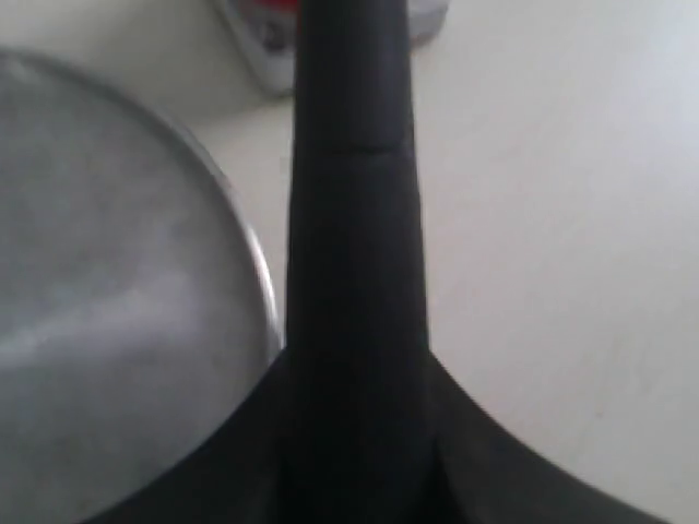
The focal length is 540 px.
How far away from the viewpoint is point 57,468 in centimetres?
16.6

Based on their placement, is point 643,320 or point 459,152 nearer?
point 643,320

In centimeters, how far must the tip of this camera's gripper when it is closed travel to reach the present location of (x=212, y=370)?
7.2

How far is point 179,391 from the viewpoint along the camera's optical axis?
0.567 feet

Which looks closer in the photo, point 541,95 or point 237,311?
point 237,311

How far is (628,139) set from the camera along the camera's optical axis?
21.2cm

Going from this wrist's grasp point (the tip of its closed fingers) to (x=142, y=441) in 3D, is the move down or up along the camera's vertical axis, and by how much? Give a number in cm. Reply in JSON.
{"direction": "down", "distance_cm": 3.1}

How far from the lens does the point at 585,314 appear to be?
0.187 metres

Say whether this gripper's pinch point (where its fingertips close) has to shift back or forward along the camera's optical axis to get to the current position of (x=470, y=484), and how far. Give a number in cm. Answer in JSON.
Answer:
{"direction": "back", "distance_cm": 5.4}

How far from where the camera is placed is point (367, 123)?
0.068m

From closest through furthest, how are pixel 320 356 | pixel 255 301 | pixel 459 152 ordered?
1. pixel 320 356
2. pixel 255 301
3. pixel 459 152

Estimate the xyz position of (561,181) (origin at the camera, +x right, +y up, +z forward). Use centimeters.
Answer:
(8.1, 2.1, 20.5)

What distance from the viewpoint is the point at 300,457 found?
0.223 ft

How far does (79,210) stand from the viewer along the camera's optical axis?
195mm

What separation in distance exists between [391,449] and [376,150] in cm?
3.7

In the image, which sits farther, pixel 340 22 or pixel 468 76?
pixel 468 76

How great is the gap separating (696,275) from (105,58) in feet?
0.789

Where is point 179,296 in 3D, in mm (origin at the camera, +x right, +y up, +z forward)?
(-57, -20, 184)

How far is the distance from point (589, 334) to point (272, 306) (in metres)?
0.108

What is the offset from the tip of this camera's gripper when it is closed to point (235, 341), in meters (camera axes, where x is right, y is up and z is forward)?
(-0.038, -0.002, 0.056)

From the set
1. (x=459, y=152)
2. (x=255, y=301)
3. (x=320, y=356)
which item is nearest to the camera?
(x=320, y=356)

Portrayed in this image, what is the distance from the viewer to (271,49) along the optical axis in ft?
0.635

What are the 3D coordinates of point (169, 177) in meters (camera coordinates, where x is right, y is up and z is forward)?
(-0.065, 0.022, 0.196)

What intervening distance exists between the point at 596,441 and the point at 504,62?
14.8cm

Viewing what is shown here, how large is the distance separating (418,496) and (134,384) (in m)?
0.136

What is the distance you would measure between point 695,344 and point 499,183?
0.085 meters

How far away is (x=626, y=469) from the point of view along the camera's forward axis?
0.169 metres
